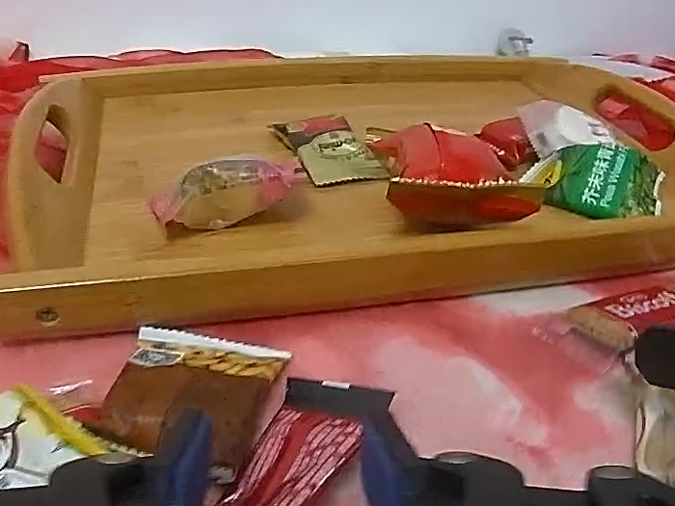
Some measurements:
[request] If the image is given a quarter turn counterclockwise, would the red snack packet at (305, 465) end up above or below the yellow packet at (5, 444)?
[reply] above
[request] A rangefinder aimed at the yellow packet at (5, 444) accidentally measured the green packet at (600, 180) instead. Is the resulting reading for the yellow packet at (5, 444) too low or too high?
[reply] too high
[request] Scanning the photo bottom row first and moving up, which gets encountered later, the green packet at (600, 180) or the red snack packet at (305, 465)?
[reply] the green packet
